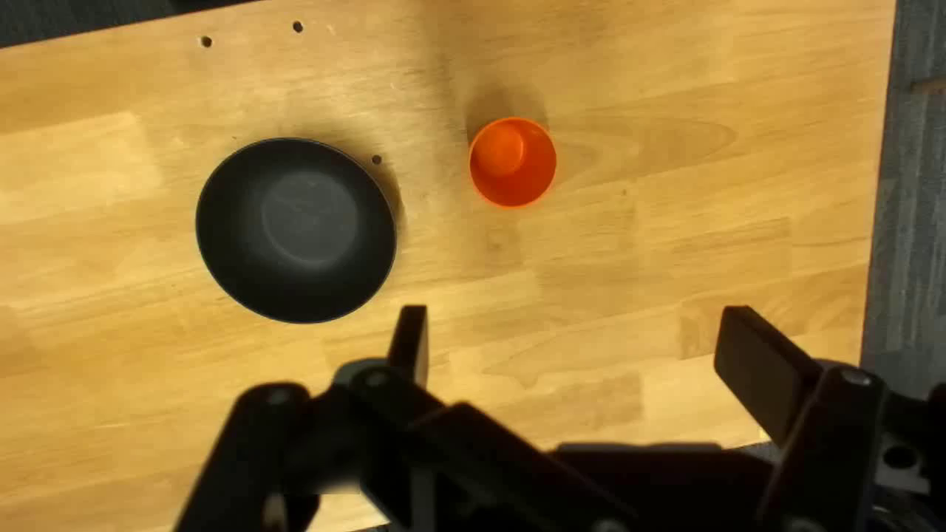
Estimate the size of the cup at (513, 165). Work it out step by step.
Physical size ≈ 8.8 cm
Edge pixels: (513, 117), (513, 207)
Apparent size = 207 − 117 = 90 px
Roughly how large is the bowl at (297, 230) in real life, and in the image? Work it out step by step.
Physical size ≈ 17.0 cm
Edge pixels: (241, 149), (350, 312)
Apparent size = √((350 − 241)² + (312 − 149)²) = 196 px
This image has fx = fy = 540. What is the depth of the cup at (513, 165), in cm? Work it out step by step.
Depth = focal length × physical size / apparent size = 540 × 8.8 / 90 = 52.8 cm
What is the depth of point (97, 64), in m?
0.47
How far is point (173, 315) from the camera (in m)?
0.56
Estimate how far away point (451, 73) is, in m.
0.50
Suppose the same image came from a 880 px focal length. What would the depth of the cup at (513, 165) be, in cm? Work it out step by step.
Depth = focal length × physical size / apparent size = 880 × 8.8 / 90 = 86.0 cm
